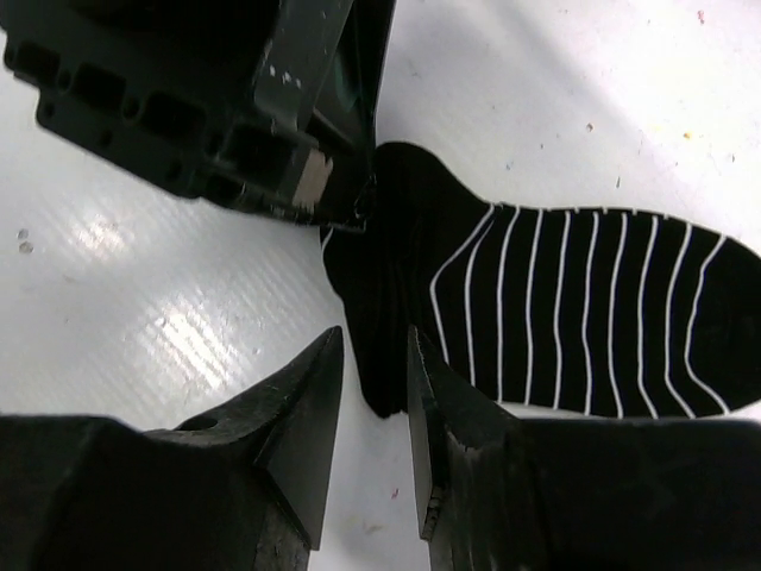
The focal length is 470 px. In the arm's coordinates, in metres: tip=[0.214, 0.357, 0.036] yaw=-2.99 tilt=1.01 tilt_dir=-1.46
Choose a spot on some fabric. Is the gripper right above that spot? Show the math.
Fabric: pixel (620, 314)
Going straight down, the gripper lands at: (371, 341)
Gap right in the picture ~ 0.098 m
Gap up in the picture ~ 0.010 m
Picture right, in the arm's axes = (cos(yaw), sin(yaw)) = (cos(-2.99), sin(-2.99)) = (-0.989, -0.151)
Picture up, in the arm's axes = (-sin(yaw), cos(yaw)) = (0.151, -0.989)
Move = gap right * picture right + gap up * picture up = 0.098 * (-0.989, -0.151) + 0.010 * (0.151, -0.989) = (-0.095, -0.025) m
New position = tip + move = (0.214, 0.357) + (-0.095, -0.025) = (0.119, 0.332) m
Distance to move = sqrt((-0.095)**2 + (-0.025)**2) = 0.098 m
Lined up (within 0.02 m)? 0.098 >= 0.02, so no
